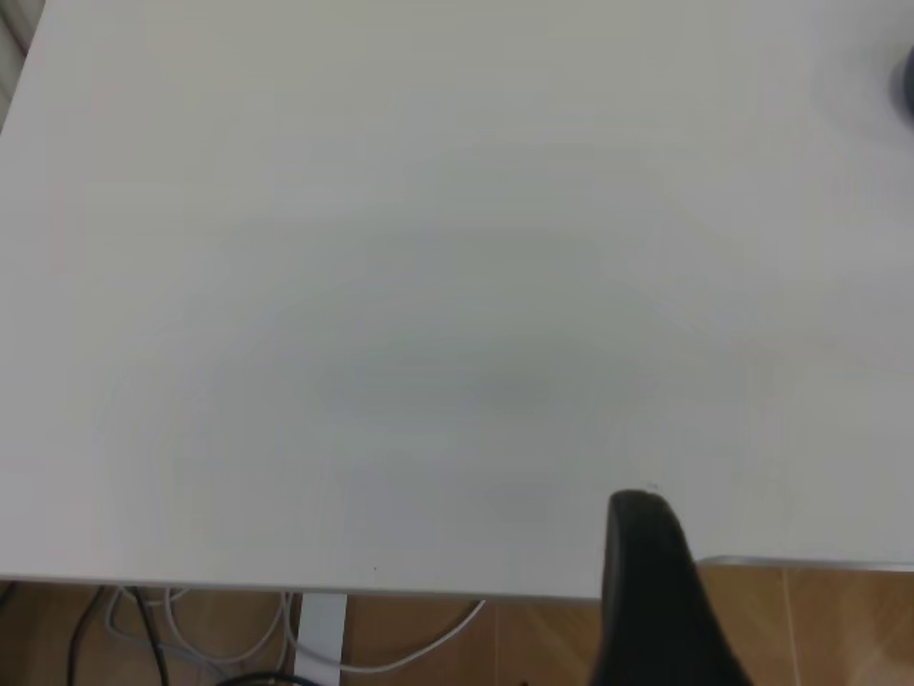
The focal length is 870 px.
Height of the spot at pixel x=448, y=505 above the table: 0 mm
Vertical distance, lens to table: 465 mm
